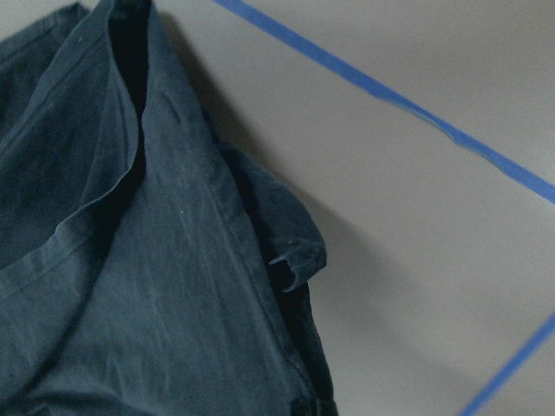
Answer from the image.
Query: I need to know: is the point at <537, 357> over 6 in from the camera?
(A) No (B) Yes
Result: (B)
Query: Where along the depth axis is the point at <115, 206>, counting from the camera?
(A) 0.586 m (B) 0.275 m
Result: (B)
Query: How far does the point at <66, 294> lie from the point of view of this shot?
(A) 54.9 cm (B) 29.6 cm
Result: (B)
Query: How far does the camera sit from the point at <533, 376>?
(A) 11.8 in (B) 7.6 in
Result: (A)
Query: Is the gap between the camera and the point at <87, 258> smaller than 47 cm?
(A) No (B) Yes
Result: (B)
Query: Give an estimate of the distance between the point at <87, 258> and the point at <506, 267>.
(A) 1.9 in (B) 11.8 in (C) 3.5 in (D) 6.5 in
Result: (B)
